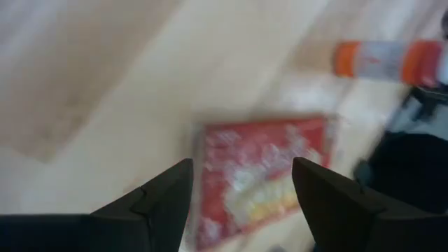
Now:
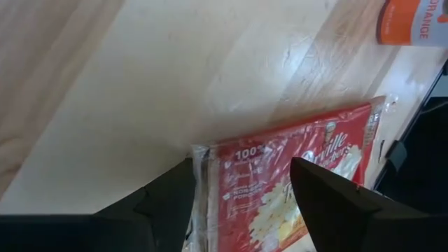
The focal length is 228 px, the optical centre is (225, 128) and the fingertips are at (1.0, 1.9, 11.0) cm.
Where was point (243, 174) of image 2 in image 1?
[222, 152]
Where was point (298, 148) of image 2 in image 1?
[267, 141]
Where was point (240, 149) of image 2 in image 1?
[222, 133]
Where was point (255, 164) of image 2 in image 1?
[232, 146]
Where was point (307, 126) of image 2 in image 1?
[274, 126]
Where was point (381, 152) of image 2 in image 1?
[343, 163]
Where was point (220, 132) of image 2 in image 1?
[208, 118]
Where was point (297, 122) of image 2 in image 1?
[266, 121]
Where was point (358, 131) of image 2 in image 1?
[317, 139]
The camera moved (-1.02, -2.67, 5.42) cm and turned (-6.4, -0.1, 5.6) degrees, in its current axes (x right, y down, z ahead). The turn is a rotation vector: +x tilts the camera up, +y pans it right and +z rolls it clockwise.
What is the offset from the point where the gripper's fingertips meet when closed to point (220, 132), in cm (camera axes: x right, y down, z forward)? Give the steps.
Same point in image 1: (208, 118)
Lens distortion: small
Without the rotation = (208, 118) rotated by (6.4, 0.1, -5.6) degrees = (206, 94)
Parallax in y = 94 - 132 = -38 px
Pixels from centre = 94 - 128 = -34 px
Depth = (focal length · move down - pixels from centre · move ahead) / parallax = (228 · (-2.67) - (-34) · 5.42) / (-38) = (-608.76 - (-184.28)) / (-38) = -424.48 / (-38) = 11.2 cm
Right of the camera = (x - centre x) · depth / focal length = (220 - 225) · 11.2 / 228 = -0.2 cm
Down from the camera = (y - centre y) · depth / focal length = (132 - 128) · 11.2 / 228 = 0.2 cm
Offset = (right, down, depth) - fingertips = (-0.2, 0.2, 11.2) - (1.0, 1.9, 11.0) = (-1.2, -1.7, 0.2) cm
Between the fingers? maybe
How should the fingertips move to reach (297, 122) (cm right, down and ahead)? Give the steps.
Same point in image 1: (266, 121)
Lens distortion: small
Without the rotation = (266, 121) rotated by (6.4, 0.1, -5.6) degrees = (265, 91)
Parallax in x = 265 - 297 = -32 px
Pixels from centre = 265 - 225 = 40 px
Depth = (focal length · move right - pixels from centre · move ahead) / parallax = (228 · (-1.02) - 40 · 5.42) / (-32) = (-232.56 - 216.8) / (-32) = -449.36 / (-32) = 14.0 cm
Right of the camera = (x - centre x) · depth / focal length = (297 - 225) · 14.0 / 228 = 4.4 cm
Down from the camera = (y - centre y) · depth / focal length = (122 - 128) · 14.0 / 228 = -0.4 cm
Offset = (right, down, depth) - fingertips = (4.4, -0.4, 14.0) - (1.0, 1.9, 11.0) = (3.4, -2.3, 3.0) cm
Between the fingers? no
